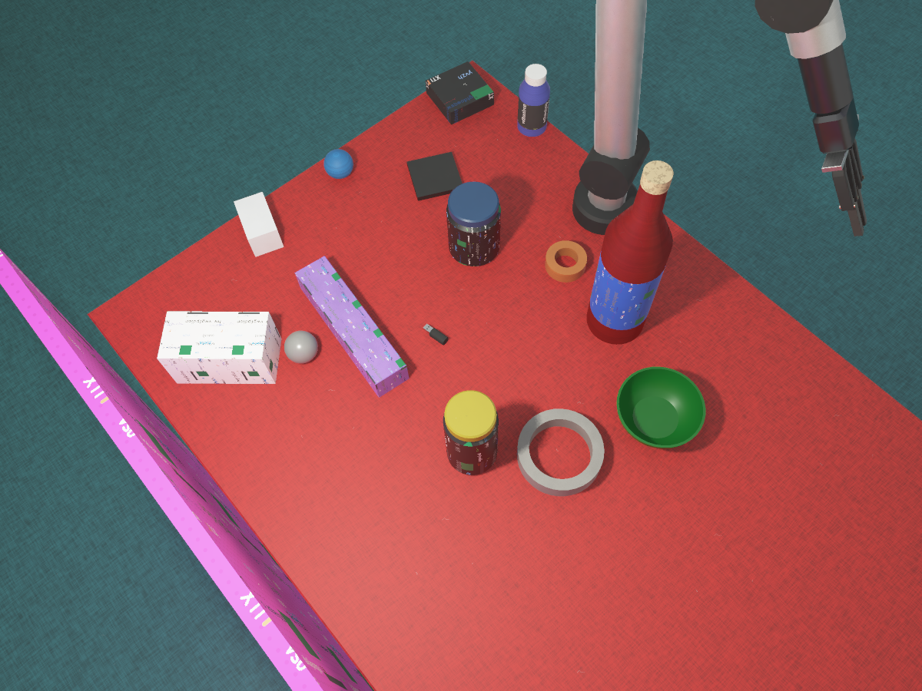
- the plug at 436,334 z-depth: 1.061 metres
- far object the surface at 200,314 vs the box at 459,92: the box at 459,92
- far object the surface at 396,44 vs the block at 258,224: the surface at 396,44
